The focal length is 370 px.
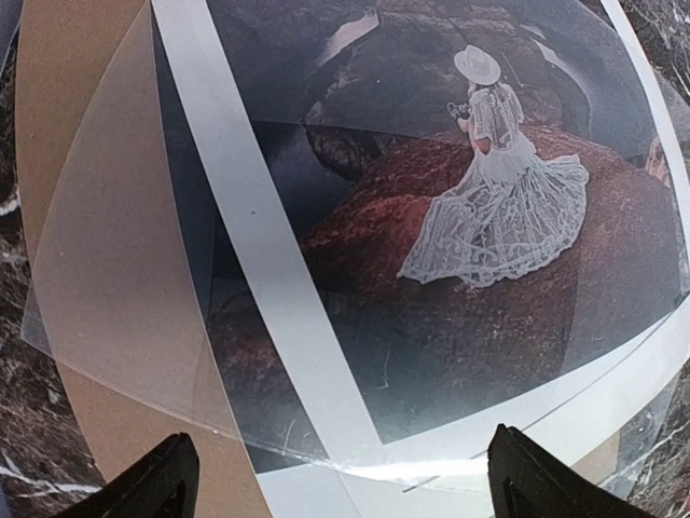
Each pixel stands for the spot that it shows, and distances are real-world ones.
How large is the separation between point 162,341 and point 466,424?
14.6 centimetres

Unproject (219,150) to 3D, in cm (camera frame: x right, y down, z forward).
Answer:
(-4.8, -4.5, 14.3)

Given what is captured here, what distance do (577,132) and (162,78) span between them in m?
0.210

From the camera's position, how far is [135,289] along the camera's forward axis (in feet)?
0.464

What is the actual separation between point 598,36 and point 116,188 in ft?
0.952

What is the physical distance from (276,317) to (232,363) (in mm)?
28

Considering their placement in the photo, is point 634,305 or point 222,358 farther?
point 634,305

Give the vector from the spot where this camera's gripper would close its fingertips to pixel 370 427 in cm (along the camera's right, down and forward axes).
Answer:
(1.3, 2.2, 6.3)

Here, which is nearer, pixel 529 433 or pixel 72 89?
pixel 72 89

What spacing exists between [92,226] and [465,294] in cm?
16.9

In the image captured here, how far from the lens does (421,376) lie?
0.157m

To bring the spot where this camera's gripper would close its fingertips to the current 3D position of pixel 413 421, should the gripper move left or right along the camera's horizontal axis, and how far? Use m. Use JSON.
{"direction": "right", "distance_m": 0.034}

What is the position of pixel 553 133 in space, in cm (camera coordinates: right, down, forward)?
(11.3, -6.6, 16.1)

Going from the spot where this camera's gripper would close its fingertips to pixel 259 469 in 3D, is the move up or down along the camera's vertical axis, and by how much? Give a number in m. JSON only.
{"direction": "down", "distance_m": 0.043}

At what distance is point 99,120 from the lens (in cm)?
13.6

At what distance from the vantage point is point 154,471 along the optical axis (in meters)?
0.069

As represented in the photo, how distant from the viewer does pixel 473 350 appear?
0.524 feet

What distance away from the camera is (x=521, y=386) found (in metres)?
0.164

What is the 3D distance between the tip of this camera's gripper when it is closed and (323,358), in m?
0.061

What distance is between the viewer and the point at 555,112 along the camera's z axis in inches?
6.35

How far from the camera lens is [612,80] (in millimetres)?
168

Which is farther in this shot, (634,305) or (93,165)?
(634,305)

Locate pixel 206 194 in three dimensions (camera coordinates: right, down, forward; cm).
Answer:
(-5.3, -2.7, 14.3)

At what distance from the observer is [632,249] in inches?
6.79

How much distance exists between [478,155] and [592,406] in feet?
0.529
